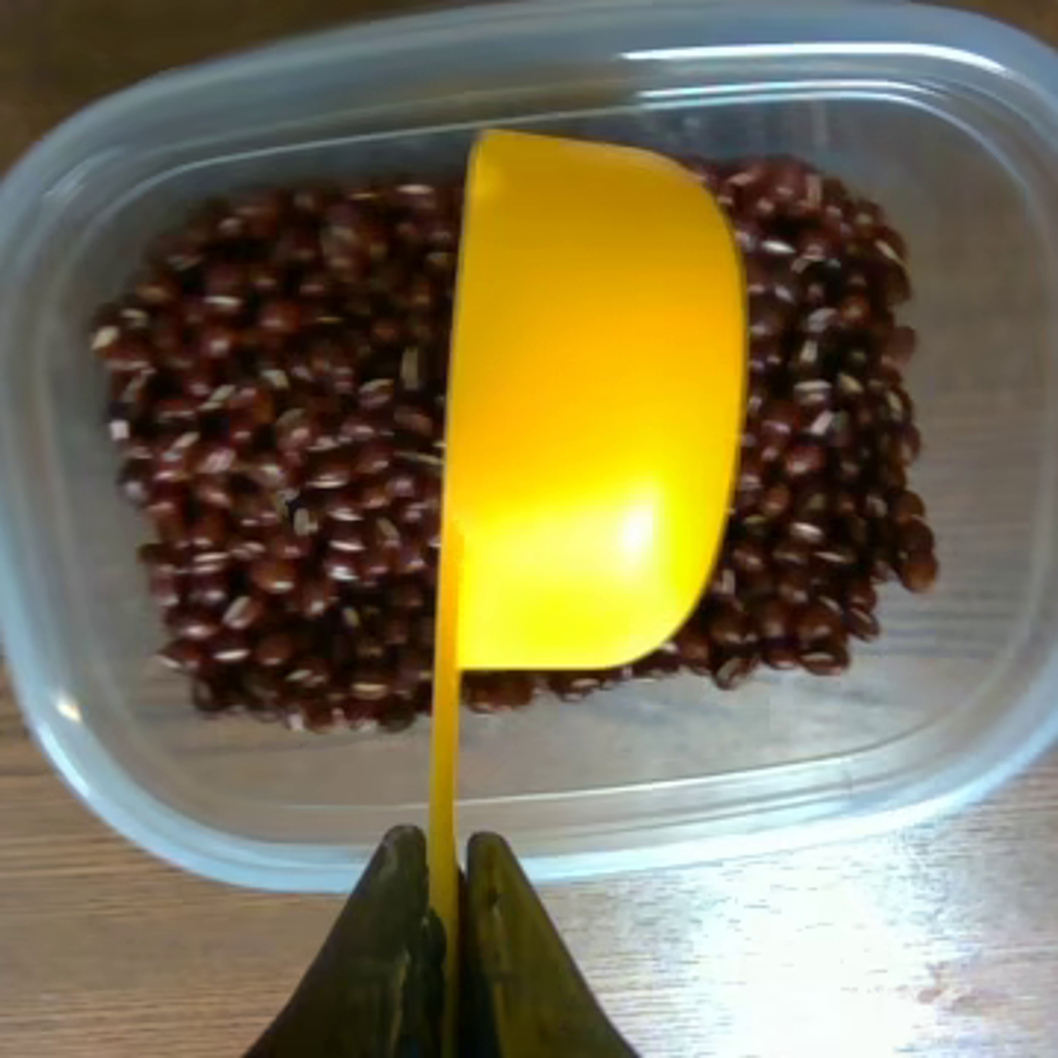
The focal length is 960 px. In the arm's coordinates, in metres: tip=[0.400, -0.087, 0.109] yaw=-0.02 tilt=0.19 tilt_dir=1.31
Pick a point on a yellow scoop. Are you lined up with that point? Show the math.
Yellow scoop: at (598, 324)
Going straight down, the gripper lands at: (440, 638)
Gap right in the picture ≈ 0.016 m
Gap up in the picture ≈ 0.053 m
Picture right, in the arm's axes = (cos(yaw), sin(yaw)) = (cos(-0.02), sin(-0.02)) = (1.000, -0.020)
Picture up, in the arm's axes = (-sin(yaw), cos(yaw)) = (0.020, 1.000)
Move = gap right × picture right + gap up × picture up = 0.016 × (1.000, -0.020) + 0.053 × (0.020, 1.000) = (0.017, 0.053) m
New position = tip + move = (0.400, -0.087) + (0.017, 0.053) = (0.417, -0.034) m
Length of the move = √(0.017² + 0.053²) = 0.056 m
Lined up (within 0.02 m)? 0.056 ≥ 0.02, so no
